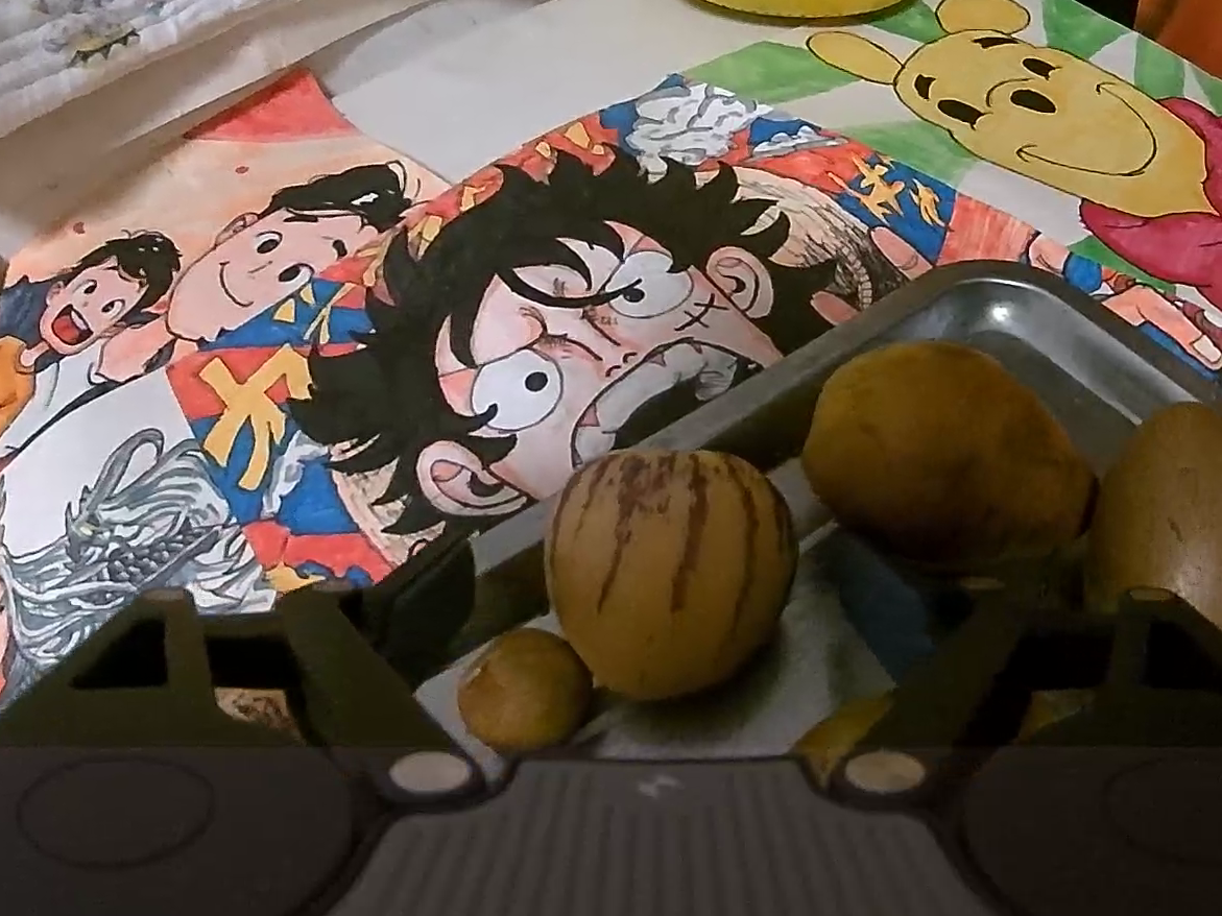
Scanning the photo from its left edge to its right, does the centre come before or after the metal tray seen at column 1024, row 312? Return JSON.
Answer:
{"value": "before"}
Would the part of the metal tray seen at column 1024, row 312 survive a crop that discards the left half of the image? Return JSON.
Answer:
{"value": "yes"}
